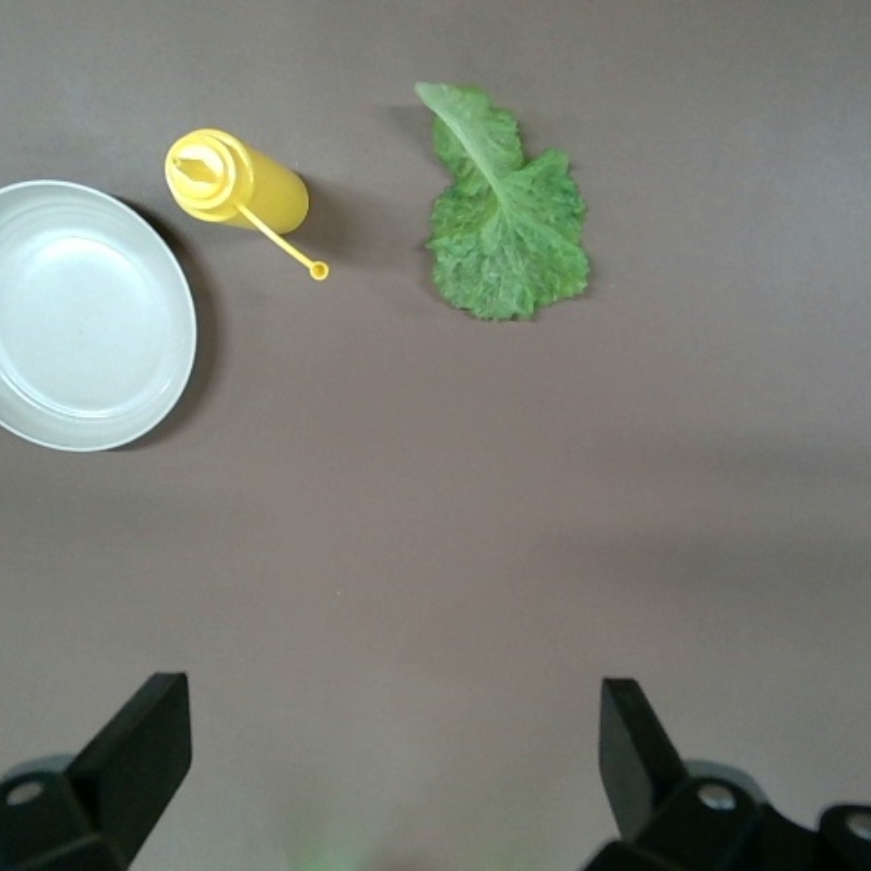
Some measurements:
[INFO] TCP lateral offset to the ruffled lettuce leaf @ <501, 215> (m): 0.05 right
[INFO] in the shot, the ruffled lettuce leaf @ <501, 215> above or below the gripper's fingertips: above
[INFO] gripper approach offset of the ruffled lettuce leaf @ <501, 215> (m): 0.34
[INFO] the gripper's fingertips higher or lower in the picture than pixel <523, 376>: lower
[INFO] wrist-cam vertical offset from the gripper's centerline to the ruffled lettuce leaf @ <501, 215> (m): 0.18 up
